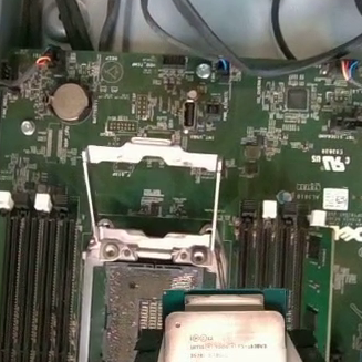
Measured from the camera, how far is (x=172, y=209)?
0.237 m

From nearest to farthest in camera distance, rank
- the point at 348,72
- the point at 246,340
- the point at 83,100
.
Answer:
1. the point at 246,340
2. the point at 348,72
3. the point at 83,100

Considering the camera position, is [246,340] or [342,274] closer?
[246,340]

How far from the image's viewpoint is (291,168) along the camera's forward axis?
9.22 inches

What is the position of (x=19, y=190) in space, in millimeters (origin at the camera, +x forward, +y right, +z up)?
(241, -87, -5)

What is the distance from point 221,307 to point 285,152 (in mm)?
107

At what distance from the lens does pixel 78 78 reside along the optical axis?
24.4 cm

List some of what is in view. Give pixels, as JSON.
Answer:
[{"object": "cpu cover", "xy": [153, 152]}]

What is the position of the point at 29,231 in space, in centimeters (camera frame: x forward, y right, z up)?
(23.8, -8.1, -2.7)

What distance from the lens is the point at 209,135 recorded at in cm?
23.8

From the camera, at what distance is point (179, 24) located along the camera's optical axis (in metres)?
0.255

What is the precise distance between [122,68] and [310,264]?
0.473 ft

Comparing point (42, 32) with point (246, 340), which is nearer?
point (246, 340)

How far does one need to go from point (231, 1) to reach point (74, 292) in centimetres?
18.5

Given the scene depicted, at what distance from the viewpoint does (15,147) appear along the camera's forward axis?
9.60 inches

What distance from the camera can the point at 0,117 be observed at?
0.245m

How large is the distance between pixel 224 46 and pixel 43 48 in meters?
0.117

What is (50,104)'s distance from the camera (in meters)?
0.236
